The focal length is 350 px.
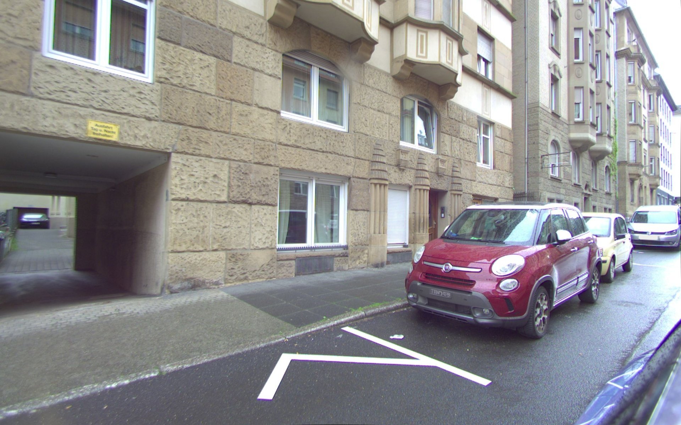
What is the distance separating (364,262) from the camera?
345 inches

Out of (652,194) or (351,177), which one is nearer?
(351,177)

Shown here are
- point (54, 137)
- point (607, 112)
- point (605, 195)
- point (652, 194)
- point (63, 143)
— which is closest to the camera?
point (54, 137)

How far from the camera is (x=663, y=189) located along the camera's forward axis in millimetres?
41097

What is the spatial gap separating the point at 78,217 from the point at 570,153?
23258 mm

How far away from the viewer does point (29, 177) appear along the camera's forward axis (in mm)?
10219

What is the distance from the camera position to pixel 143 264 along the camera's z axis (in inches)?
278

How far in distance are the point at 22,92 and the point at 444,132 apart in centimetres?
1003

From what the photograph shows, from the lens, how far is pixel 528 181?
55.5ft

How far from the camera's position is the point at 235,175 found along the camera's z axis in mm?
6569

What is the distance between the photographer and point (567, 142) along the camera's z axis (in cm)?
1892

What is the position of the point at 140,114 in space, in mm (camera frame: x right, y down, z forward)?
(-3092, -1431, 5570)

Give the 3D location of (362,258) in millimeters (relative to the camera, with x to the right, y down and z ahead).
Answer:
(656, 1201, 8721)

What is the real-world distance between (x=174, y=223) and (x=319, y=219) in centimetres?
369

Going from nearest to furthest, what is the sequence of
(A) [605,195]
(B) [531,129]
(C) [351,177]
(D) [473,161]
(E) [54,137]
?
(E) [54,137], (C) [351,177], (D) [473,161], (B) [531,129], (A) [605,195]

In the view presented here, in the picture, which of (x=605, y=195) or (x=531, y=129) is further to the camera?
(x=605, y=195)

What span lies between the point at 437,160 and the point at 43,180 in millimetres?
12160

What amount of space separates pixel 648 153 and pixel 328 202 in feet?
133

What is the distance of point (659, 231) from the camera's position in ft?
45.6

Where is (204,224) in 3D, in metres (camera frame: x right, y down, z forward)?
(-2.32, 0.27, 6.18)

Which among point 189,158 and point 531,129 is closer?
point 189,158

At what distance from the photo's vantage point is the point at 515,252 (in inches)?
168

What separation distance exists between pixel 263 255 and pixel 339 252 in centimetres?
200
